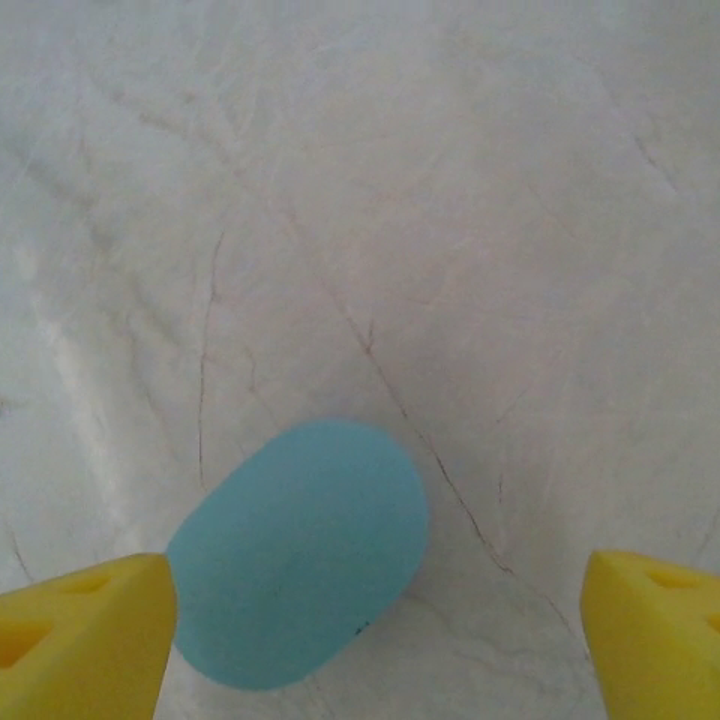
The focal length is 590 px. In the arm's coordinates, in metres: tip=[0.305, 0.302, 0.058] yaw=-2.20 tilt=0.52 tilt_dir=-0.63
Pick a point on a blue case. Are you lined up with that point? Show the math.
Blue case: pixel (302, 552)
Going straight down, the gripper lands at: (377, 549)
Error right in the picture ≈ -0.014 m
Error up in the picture ≈ -0.001 m
Picture right, in the arm's axes = (cos(yaw), sin(yaw)) = (cos(-2.20), sin(-2.20)) = (-0.589, -0.808)
Picture up, in the arm's axes = (-sin(yaw), cos(yaw)) = (0.808, -0.589)
Move = error right × picture right + error up × picture up = -0.014 × (-0.589, -0.808) + (-0.001) × (0.808, -0.589) = (0.007, 0.012) m
Target = tip + move = (0.305, 0.302) + (0.007, 0.012) = (0.312, 0.314) m
Distance to move = √(0.007² + 0.012²) = 0.014 m
Lined up (within 0.02 m)? 0.014 < 0.02, so yes
